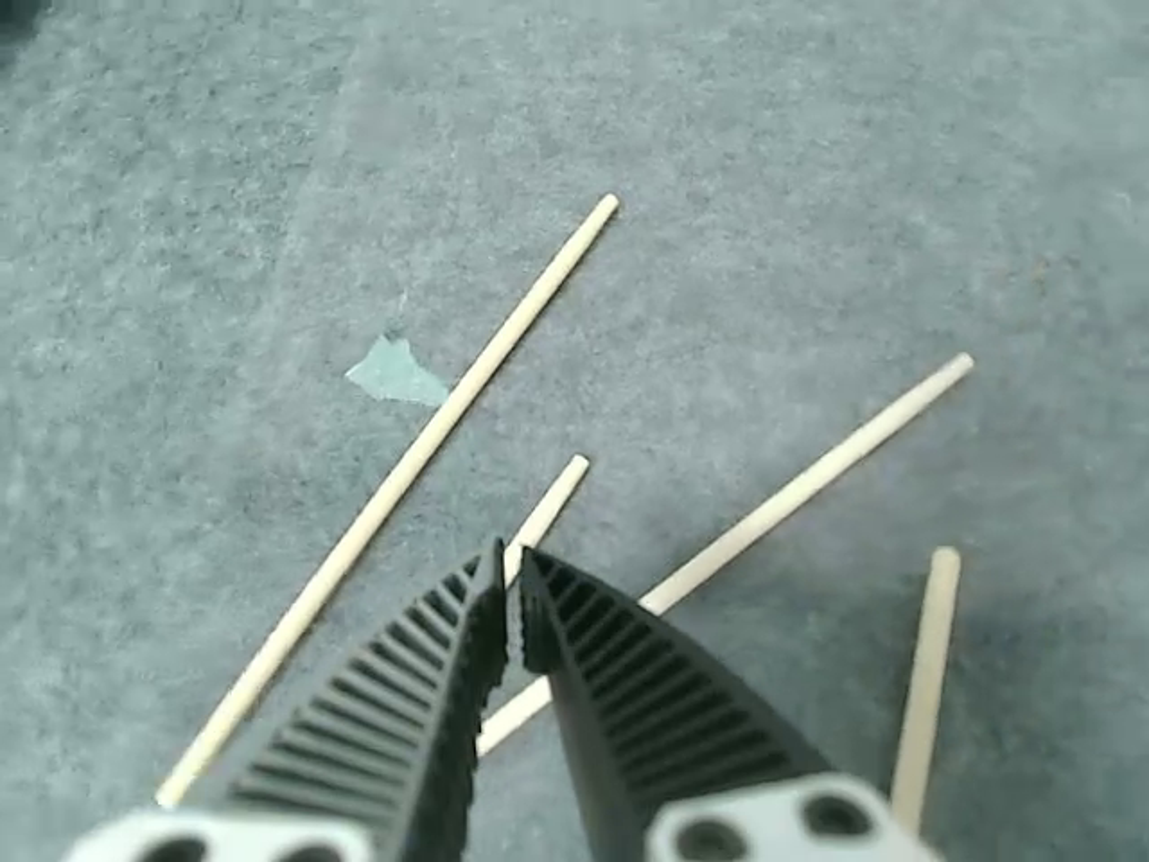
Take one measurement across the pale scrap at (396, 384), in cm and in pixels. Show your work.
Actual size ≈ 1.5 cm
Endpoints: (382, 400), (419, 361)
Size in the image = √((419 - 382)² + (400 - 361)²) = 54 px
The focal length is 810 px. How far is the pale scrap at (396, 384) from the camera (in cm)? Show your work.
Distance from the camera = focal length · actual size / size in the image = 810 · 1.5 / 54 = 22.5 cm
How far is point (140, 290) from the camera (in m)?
0.24
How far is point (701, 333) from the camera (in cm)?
21.3
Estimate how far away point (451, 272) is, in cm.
23.1
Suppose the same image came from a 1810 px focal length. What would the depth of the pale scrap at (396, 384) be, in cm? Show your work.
Distance from the camera = focal length · actual size / size in the image = 1810 · 1.5 / 54 = 50.3 cm
